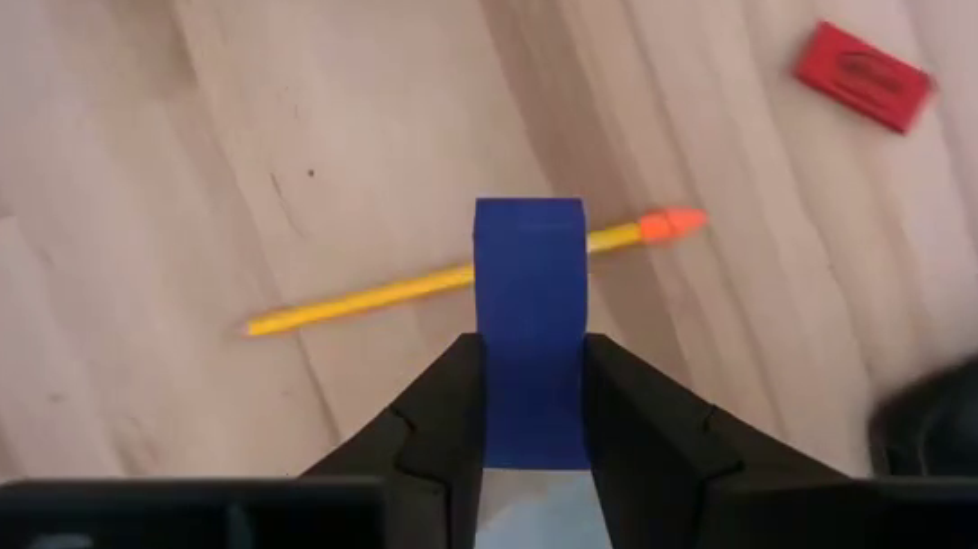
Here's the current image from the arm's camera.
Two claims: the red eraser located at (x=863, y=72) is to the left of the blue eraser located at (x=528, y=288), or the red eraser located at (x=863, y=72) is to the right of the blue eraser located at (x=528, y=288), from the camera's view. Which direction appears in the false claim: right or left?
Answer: left
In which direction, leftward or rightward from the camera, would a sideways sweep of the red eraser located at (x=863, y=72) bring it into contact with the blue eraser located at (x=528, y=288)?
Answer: leftward
